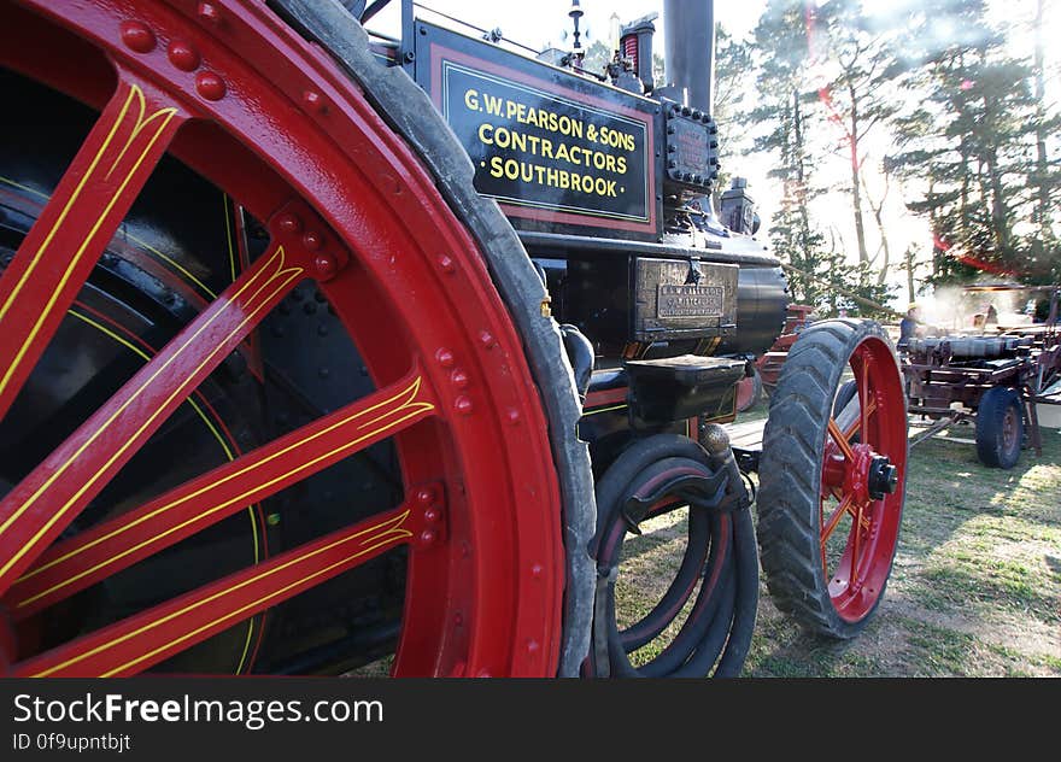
1. the large red wheel at column 834, row 478 further than 1.3 m from cam
yep
2. Is the black rubber front tire at column 804, row 474 more than 0.9 m from where the picture was taken?
yep
3. Along the viewing direction, how far away is the spot at pixel column 660, row 113 in meters?
2.20
4. Guess how far the spot at pixel column 51, row 163 is from the lens. Give it in meters.
1.38
